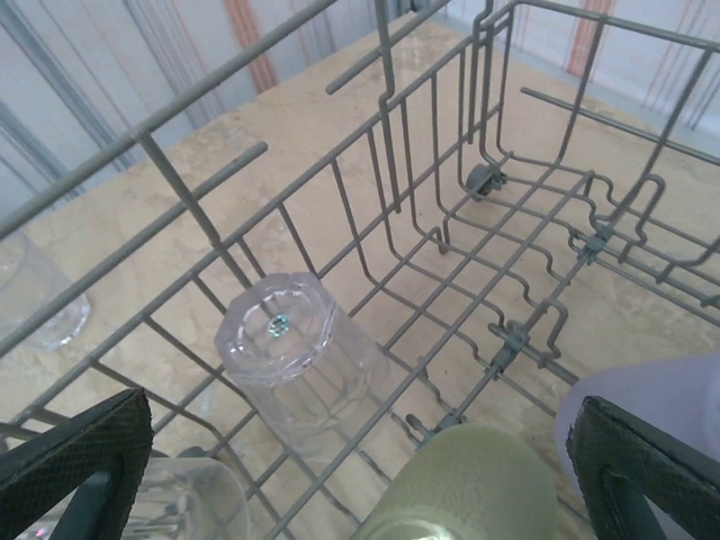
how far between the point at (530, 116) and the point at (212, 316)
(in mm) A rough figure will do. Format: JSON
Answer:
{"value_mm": 385}
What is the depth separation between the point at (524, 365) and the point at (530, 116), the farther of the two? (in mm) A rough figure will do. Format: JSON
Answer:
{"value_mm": 149}
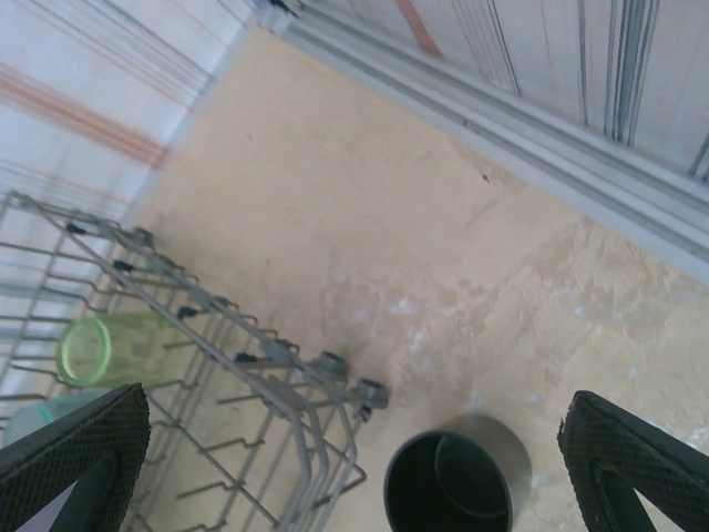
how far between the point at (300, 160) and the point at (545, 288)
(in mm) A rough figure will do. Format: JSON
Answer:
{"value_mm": 293}
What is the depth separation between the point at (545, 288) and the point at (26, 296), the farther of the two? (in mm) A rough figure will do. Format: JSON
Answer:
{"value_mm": 294}
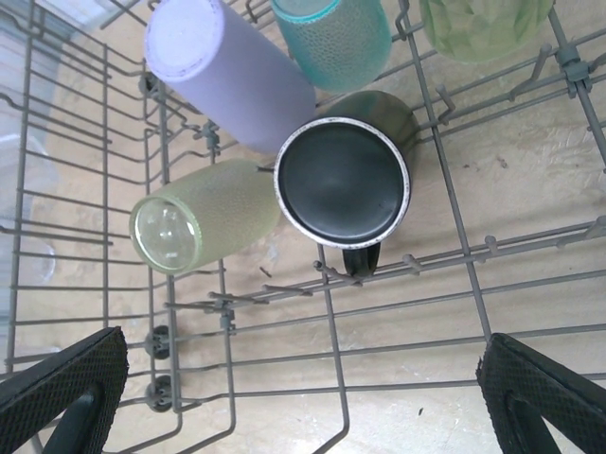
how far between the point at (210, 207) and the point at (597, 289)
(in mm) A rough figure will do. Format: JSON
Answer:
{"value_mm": 260}
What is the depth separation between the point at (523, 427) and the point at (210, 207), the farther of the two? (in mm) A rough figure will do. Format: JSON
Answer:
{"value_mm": 180}
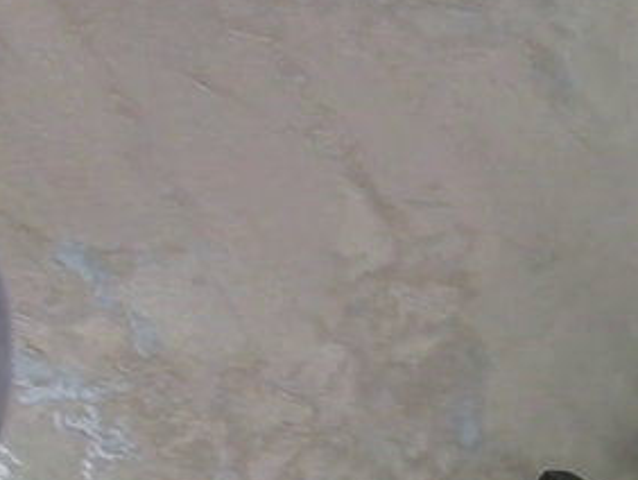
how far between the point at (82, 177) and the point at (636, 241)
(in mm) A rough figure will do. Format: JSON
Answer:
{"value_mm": 169}
